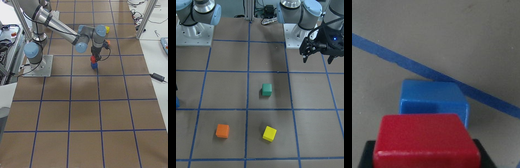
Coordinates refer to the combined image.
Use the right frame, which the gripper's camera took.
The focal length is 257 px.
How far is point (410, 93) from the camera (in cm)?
19.0
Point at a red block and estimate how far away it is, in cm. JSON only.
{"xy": [426, 153], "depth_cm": 12.4}
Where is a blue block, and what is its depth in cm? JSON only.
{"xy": [432, 100], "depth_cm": 17.9}
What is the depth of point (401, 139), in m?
0.135
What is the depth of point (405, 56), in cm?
22.2
